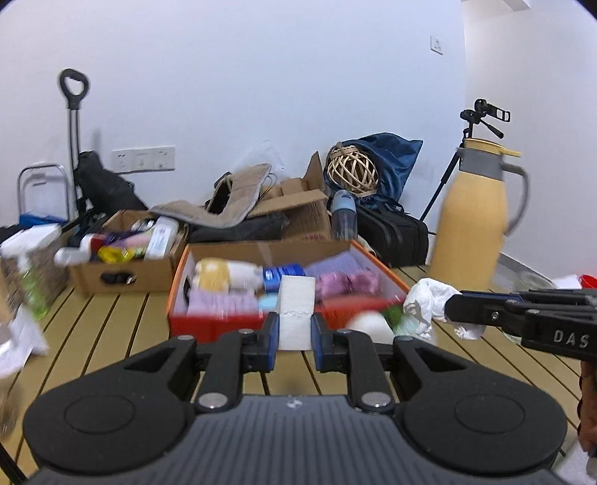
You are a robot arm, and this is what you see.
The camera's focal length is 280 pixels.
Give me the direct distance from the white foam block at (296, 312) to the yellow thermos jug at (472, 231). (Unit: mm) 404 millimeters
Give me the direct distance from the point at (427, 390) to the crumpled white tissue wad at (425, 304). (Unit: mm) 118 millimeters
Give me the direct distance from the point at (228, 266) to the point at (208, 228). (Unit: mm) 159 millimeters
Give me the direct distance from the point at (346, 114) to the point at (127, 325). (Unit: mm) 1051 millimeters
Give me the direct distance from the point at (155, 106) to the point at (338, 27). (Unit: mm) 803 millimeters
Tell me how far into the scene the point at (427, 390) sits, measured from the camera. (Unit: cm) 6.0 centimeters
